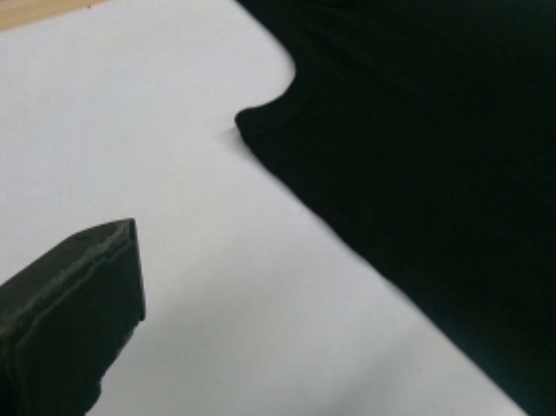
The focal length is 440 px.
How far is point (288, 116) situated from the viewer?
0.843ft

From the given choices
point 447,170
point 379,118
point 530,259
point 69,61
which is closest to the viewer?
point 530,259

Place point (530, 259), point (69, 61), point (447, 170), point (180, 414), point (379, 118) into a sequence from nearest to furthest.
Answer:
1. point (180, 414)
2. point (530, 259)
3. point (447, 170)
4. point (379, 118)
5. point (69, 61)

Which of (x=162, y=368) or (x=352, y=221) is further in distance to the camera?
(x=352, y=221)

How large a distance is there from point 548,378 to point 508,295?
1.40 inches

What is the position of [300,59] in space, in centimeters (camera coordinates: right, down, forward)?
(1.6, -10.0, 29.4)

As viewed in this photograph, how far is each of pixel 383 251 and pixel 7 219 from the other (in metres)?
0.18

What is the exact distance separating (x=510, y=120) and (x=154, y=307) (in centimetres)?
22.4

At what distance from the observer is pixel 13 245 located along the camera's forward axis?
0.676 feet

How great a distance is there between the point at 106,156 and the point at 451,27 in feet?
0.86

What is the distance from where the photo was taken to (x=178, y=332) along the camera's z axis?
0.18 meters

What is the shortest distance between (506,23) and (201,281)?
0.31 m

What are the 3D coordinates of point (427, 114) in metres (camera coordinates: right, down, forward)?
(0.091, -0.057, 0.257)

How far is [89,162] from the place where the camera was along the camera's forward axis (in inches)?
9.38

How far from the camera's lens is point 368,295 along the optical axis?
186mm

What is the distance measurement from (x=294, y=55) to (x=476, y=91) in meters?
0.12

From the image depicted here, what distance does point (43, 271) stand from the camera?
0.07 m

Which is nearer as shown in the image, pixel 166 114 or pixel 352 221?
pixel 352 221

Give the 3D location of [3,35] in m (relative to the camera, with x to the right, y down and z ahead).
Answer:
(-0.190, -0.120, 0.318)

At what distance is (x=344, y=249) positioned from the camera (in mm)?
201

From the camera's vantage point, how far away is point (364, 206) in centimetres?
21.5

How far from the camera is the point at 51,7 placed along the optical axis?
1.271 feet
